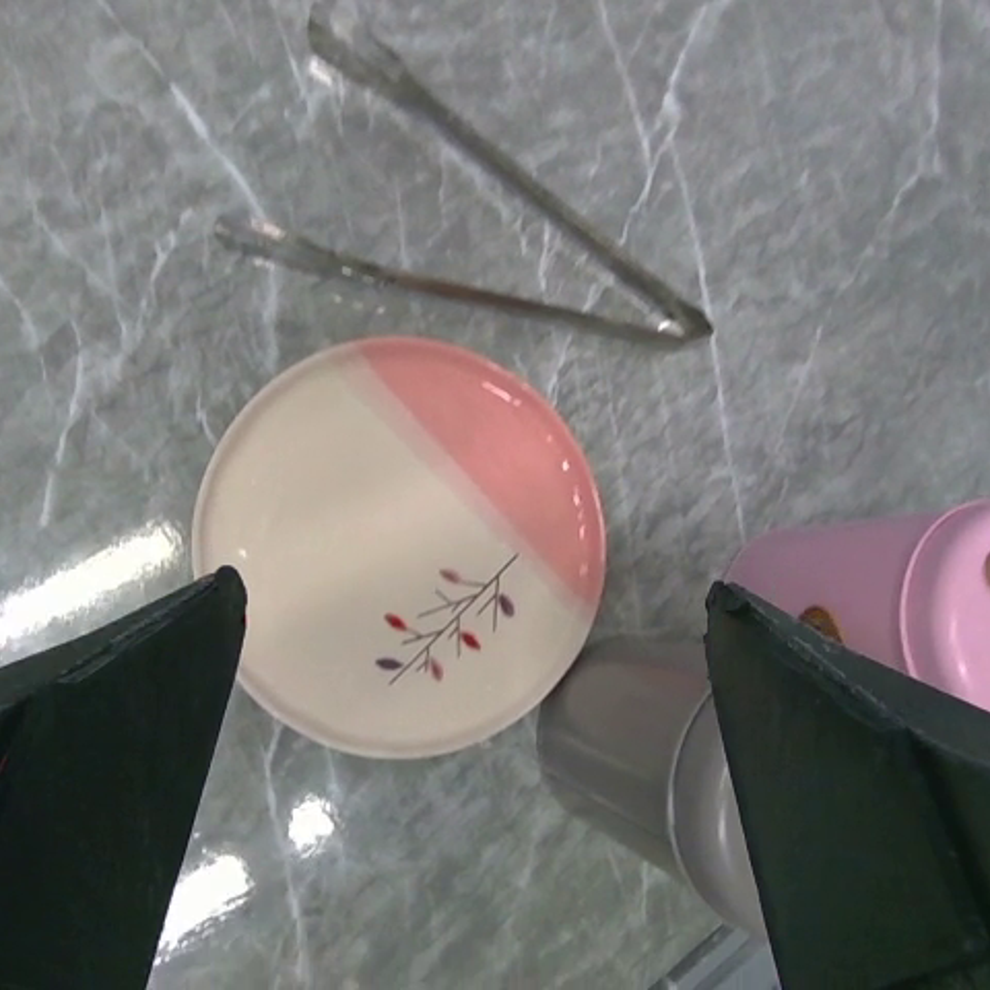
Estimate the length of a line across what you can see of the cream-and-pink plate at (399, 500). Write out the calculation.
Actual size: about 21.0 cm
Edges: (325, 351), (480, 739)
Size in the image = sqrt((480 - 325)^2 + (739 - 351)^2) = 418 px
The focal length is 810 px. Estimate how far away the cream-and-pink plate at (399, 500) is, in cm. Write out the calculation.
Depth = focal length * actual size / size in the image = 810 * 21.0 / 418 = 40.7 cm
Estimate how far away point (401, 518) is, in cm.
41.0
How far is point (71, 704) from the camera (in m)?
0.091
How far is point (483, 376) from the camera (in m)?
0.429
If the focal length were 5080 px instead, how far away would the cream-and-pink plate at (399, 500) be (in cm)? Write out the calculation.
Depth = focal length * actual size / size in the image = 5080 * 21.0 / 418 = 255.2 cm
